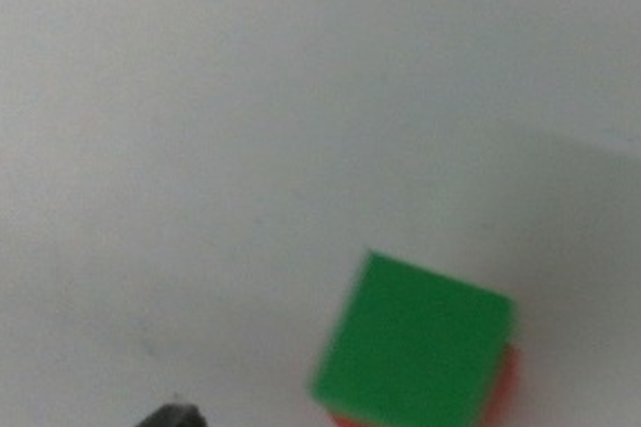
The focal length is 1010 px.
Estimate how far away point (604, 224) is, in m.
0.419
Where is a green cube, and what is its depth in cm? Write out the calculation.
Pixel: (412, 345)
Edges: (334, 333), (496, 396)
Size in the image = √((496 − 334)² + (396 − 333)²) = 174 px
Real size ≈ 5.2 cm
Depth = focal length × real size ÷ size in the image = 1010 × 5.2 ÷ 174 = 30.2 cm
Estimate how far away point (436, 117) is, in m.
0.436
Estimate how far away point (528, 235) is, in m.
0.419
